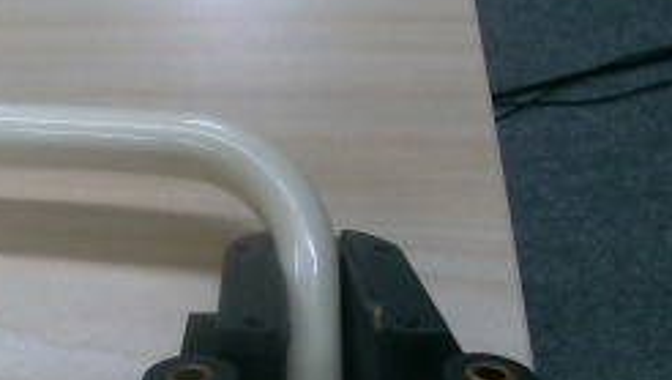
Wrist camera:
What distance separates the spot at pixel (307, 157) from the camera (cm)?

13.9 centimeters

Report the depth value at the spot at pixel (495, 277). Give it in cm.

12.7 centimeters

If I'm looking through this camera, how far away is the spot at pixel (531, 157) (cm)?

98.0 centimeters

Guess how far the spot at pixel (94, 274) is from the lens. Give it in cm.

12.0 centimeters

Where along the depth axis is the spot at pixel (168, 222), counting from the camera (cm)?

12.7 centimeters

